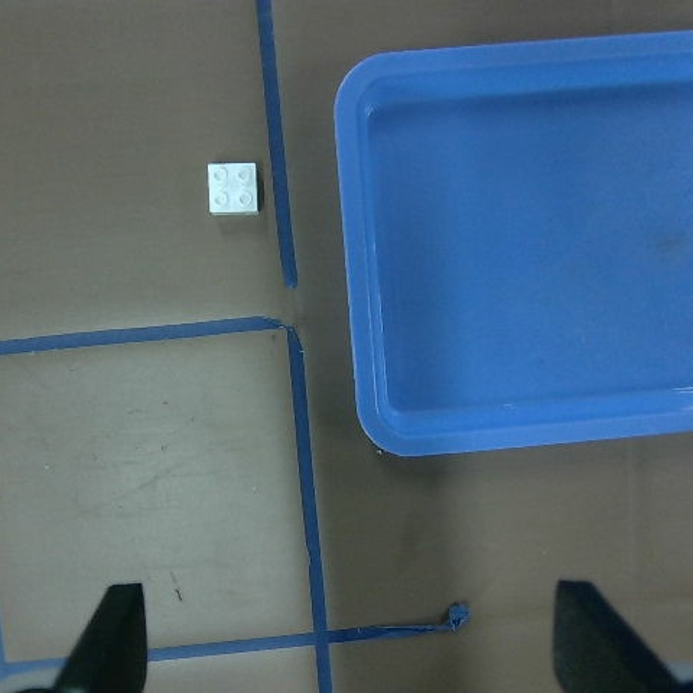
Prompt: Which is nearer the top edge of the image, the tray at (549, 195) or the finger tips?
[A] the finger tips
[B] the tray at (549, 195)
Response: [B]

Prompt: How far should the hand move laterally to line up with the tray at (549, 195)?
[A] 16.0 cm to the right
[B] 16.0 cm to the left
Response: [A]

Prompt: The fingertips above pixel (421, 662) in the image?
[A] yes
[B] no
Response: [A]

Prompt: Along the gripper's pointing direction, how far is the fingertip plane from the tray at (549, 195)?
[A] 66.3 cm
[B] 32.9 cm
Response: [B]

